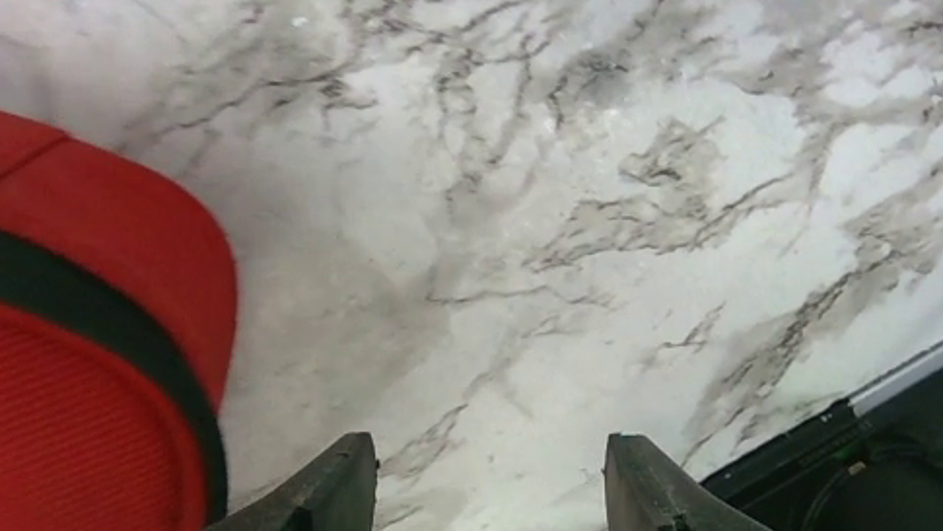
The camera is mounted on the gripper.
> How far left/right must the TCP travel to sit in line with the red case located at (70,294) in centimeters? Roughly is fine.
Left by 7 centimeters
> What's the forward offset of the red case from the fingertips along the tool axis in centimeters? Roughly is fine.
1 centimeter
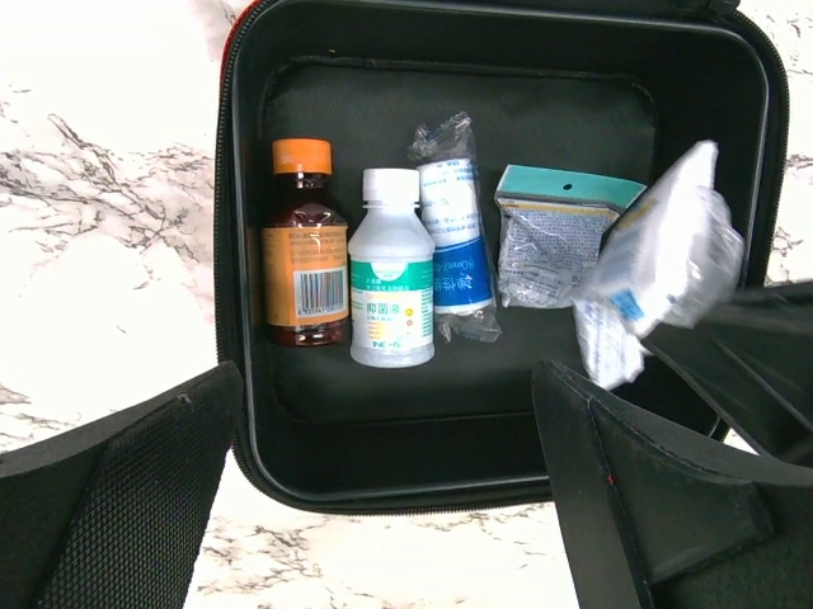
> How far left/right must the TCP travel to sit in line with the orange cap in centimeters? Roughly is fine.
Left by 5 centimeters
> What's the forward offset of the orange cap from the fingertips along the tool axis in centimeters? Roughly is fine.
13 centimeters
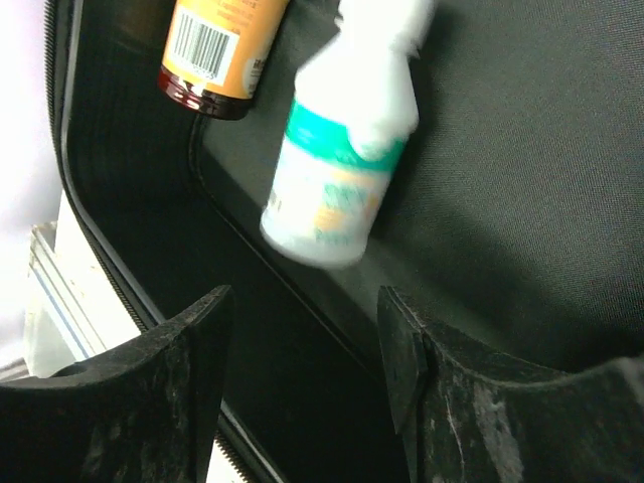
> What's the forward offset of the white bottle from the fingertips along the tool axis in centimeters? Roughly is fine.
3 centimeters
